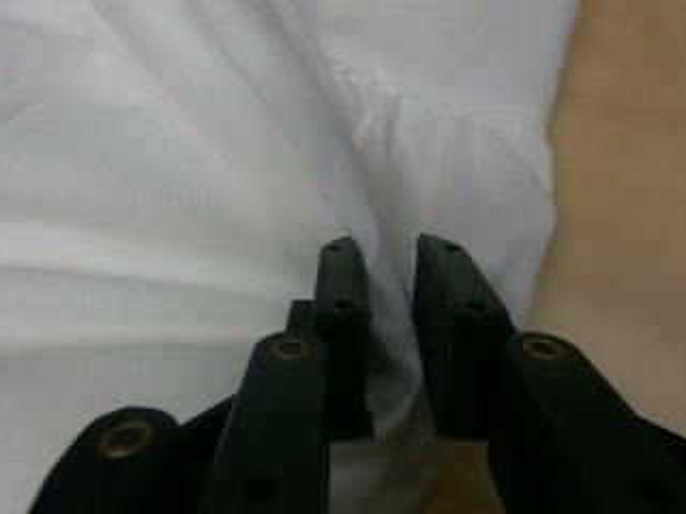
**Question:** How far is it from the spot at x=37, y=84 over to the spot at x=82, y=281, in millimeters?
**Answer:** 84 mm

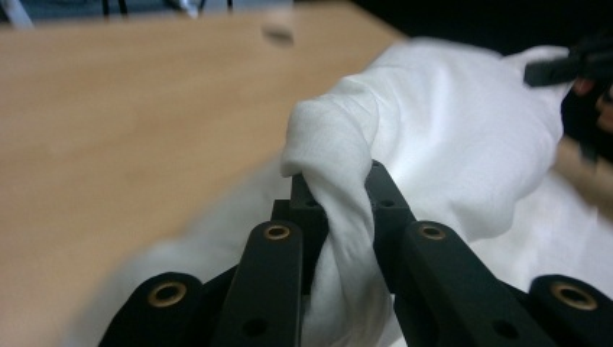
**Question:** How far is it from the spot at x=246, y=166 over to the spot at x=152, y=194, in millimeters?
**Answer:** 76 mm

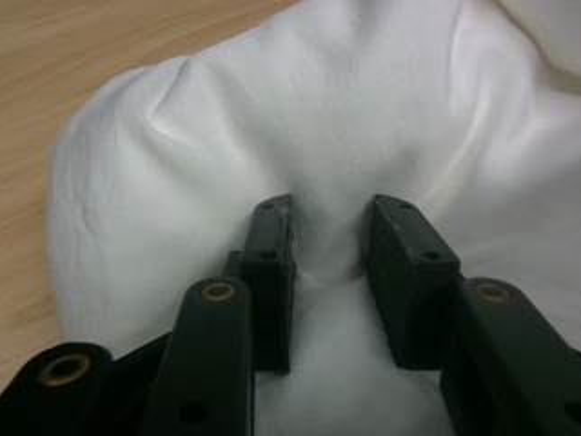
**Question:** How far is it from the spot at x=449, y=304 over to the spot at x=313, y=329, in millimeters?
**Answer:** 34 mm

